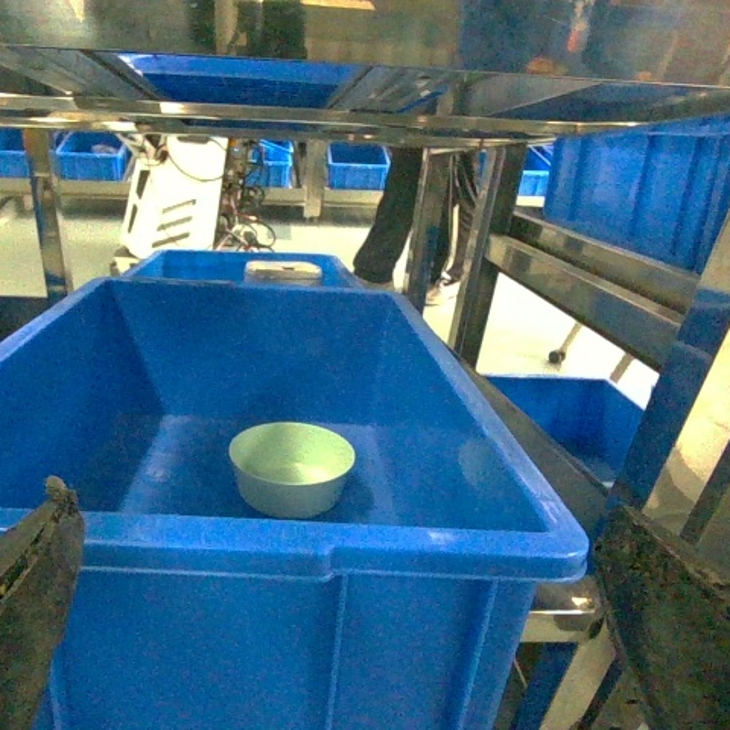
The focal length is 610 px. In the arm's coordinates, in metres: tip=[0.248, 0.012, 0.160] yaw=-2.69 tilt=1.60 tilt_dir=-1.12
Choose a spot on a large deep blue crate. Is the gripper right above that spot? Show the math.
Large deep blue crate: at (186, 536)
Spot straight below the gripper: below the picture
Error right in the picture ≈ -0.050 m
Error up in the picture ≈ 0.111 m
Picture right, in the arm's axes = (cos(yaw), sin(yaw)) = (cos(-2.69), sin(-2.69)) = (-0.900, -0.436)
Picture up, in the arm's axes = (-sin(yaw), cos(yaw)) = (0.436, -0.900)
Move = error right × picture right + error up × picture up = -0.050 × (-0.900, -0.436) + 0.111 × (0.436, -0.900) = (0.093, -0.078) m
New position = tip + move = (0.248, 0.012) + (0.093, -0.078) = (0.341, -0.066) m
Distance to move = √(0.093² + (-0.078)²) = 0.121 m
Lined up (within 0.02 m)? 0.121 ≥ 0.02, so no
